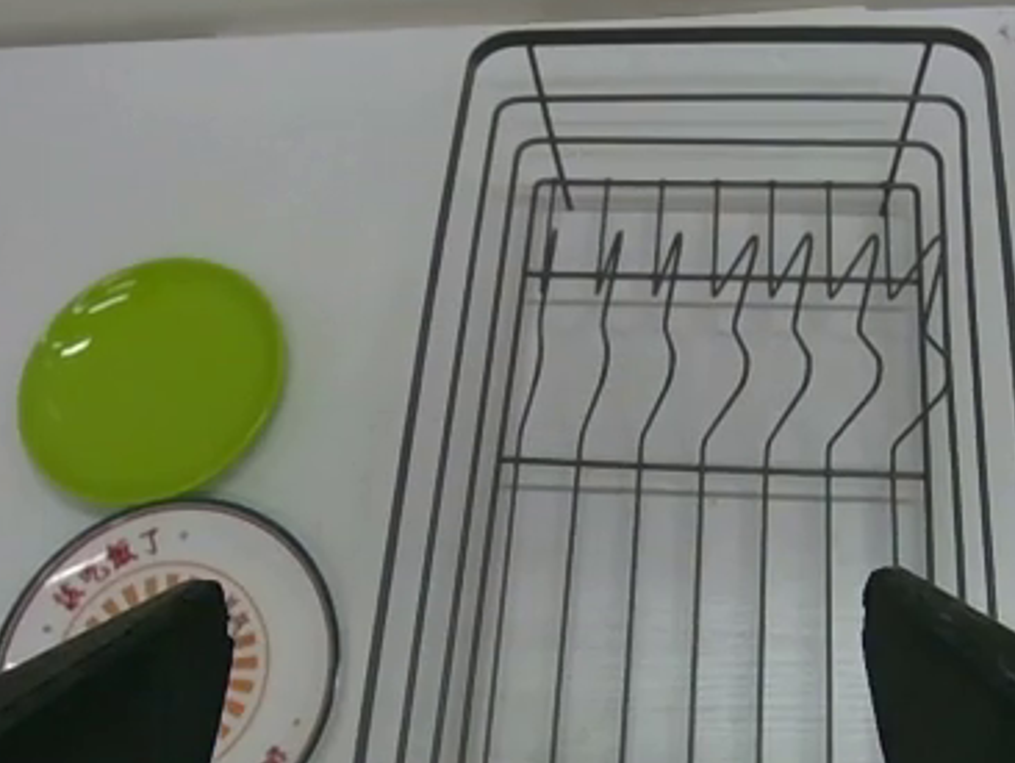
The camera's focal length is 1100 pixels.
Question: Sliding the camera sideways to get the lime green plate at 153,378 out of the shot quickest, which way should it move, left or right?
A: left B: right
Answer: B

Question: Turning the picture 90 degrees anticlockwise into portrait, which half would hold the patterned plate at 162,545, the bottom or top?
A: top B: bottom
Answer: B

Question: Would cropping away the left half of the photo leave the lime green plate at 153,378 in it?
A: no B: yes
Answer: A

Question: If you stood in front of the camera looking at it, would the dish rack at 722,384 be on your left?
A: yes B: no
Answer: A

